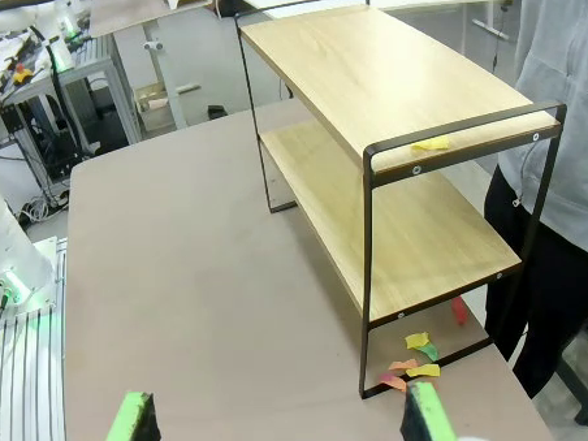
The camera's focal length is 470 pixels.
Please report the distance between the lens and the shelf at pixel column 396, row 129. [meters] -> roughly 0.379m
Is it the case that the spot at pixel column 407, row 357 is closer to the camera than the scrap at pixel column 431, row 143? Answer yes or no. -> no
is the spot at pixel column 0, row 46 nearer to camera compared to the spot at pixel column 155, row 314
Answer yes or no. -> no
Which has the lower depth value, the spot at pixel column 87, row 155 or the spot at pixel column 458, row 120? -> the spot at pixel column 458, row 120
